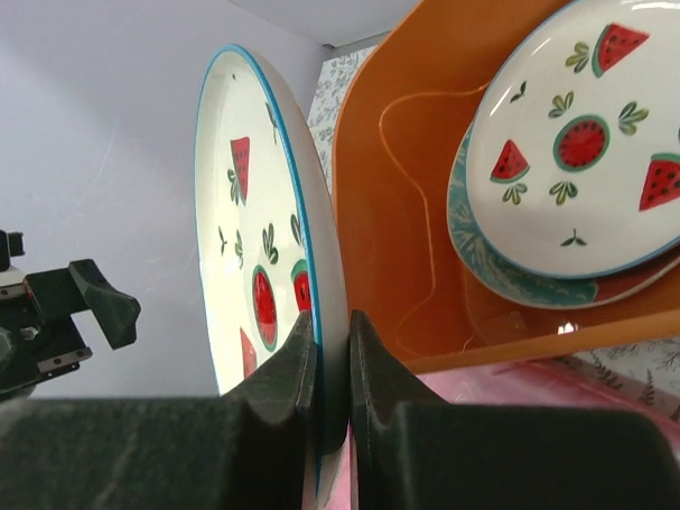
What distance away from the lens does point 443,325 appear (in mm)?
389

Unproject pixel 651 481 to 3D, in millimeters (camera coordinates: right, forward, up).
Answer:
(22, 30, -16)

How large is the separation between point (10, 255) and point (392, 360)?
0.450 m

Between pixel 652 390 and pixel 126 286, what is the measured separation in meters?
0.815

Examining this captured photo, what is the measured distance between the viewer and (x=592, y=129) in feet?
0.995

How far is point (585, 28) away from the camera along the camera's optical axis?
31.4 cm

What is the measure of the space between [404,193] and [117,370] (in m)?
0.713

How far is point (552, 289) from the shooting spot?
0.323 m

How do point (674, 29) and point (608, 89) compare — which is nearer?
point (674, 29)

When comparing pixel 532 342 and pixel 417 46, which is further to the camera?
pixel 417 46

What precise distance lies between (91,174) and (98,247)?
0.423 ft

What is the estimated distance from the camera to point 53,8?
68.2cm

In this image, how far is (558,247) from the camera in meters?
0.309

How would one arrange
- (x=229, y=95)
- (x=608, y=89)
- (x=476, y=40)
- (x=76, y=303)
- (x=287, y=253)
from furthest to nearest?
1. (x=76, y=303)
2. (x=476, y=40)
3. (x=608, y=89)
4. (x=229, y=95)
5. (x=287, y=253)

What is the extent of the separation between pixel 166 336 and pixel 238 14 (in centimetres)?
63.3

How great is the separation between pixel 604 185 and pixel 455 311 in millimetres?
170

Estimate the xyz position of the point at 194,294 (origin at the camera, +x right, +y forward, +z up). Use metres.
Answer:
(-0.295, 0.890, -0.080)

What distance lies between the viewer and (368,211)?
0.399 m

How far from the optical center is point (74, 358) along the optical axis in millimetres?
396

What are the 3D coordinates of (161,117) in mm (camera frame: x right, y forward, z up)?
(-319, 788, 246)

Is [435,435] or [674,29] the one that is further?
[674,29]

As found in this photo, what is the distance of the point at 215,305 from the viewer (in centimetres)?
27.9

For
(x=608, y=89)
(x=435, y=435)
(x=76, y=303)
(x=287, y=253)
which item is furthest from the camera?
(x=76, y=303)
